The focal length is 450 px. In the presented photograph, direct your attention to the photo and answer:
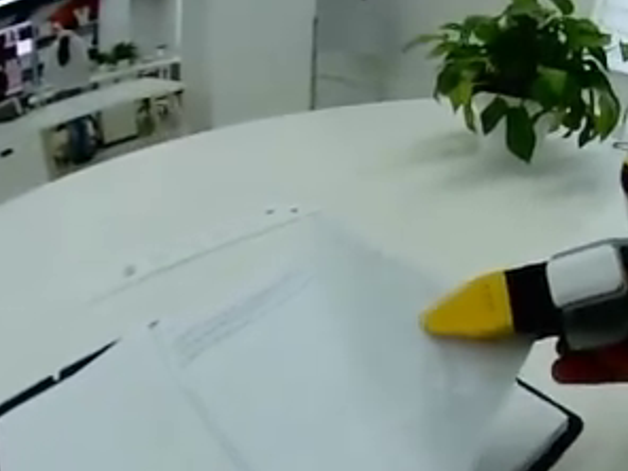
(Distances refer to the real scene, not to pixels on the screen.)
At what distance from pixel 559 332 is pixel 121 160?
98.4 centimetres

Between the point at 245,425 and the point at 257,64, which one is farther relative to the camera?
the point at 257,64

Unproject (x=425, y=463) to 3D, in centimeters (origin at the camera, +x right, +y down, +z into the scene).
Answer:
(6.1, 13.4, 23.3)

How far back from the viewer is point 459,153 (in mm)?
825

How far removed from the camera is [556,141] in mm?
972

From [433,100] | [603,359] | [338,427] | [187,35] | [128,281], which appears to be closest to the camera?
[603,359]

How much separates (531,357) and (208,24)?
9.033ft

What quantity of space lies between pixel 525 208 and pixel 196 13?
2.739m

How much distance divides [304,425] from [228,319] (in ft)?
0.457

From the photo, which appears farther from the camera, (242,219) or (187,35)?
(187,35)

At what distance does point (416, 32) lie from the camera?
9.459 ft

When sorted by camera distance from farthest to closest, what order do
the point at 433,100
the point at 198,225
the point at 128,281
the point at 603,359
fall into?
the point at 433,100
the point at 198,225
the point at 128,281
the point at 603,359

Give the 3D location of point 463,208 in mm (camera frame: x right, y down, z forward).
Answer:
(200, -39, 584)

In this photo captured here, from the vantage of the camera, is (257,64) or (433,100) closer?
(433,100)

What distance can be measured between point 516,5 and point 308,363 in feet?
2.360

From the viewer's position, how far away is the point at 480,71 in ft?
2.371

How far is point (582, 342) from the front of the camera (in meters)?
0.161

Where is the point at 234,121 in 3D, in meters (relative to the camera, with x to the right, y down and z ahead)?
(-0.556, -0.750, 2.893)

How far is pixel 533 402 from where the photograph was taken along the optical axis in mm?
262

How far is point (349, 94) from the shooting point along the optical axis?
3.581 meters

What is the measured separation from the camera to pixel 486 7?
94.20 inches

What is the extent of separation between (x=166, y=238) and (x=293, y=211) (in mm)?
173

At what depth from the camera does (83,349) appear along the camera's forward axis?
1.241 ft
